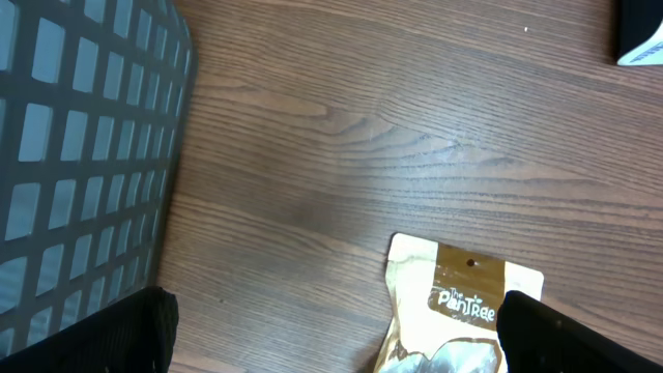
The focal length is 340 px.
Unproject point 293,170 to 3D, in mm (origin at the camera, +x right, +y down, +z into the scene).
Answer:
(-39, -16, 331)

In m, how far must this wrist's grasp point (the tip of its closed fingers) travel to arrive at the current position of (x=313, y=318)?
0.268

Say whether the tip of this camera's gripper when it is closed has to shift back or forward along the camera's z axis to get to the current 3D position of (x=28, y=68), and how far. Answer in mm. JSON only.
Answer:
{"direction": "forward", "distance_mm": 43}

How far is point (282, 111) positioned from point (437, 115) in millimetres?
150

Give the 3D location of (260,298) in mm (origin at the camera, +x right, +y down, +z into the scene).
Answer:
(-75, 114, 343)

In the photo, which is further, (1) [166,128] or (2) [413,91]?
(2) [413,91]

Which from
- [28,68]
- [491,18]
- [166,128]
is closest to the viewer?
[28,68]

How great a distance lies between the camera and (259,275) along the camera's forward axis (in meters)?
0.341

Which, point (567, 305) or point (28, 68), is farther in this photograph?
point (567, 305)

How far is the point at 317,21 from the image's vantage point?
32.0 cm

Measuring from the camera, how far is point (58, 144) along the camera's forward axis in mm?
165

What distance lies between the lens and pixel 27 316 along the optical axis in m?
0.169

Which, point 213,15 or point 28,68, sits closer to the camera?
point 28,68

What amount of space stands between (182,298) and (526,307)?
1.130ft

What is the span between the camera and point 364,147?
32.7 centimetres

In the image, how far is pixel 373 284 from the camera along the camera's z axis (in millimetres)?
337

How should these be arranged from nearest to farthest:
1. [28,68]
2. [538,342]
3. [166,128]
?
1. [538,342]
2. [28,68]
3. [166,128]

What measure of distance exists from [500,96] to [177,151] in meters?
0.316

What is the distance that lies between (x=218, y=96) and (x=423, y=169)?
0.695 ft

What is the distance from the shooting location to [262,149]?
0.330 m

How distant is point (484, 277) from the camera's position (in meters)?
0.310

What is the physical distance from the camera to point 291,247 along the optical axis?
0.337 metres

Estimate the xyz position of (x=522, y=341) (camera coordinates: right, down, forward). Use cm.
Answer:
(4.8, 3.9, 8.4)

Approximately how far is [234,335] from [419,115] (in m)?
0.290

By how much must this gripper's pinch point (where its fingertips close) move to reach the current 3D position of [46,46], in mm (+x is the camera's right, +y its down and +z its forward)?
(-124, -95, 49)

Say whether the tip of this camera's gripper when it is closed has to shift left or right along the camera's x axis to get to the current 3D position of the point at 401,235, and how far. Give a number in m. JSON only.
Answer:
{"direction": "right", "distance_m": 0.068}

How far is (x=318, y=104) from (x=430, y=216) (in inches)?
6.06
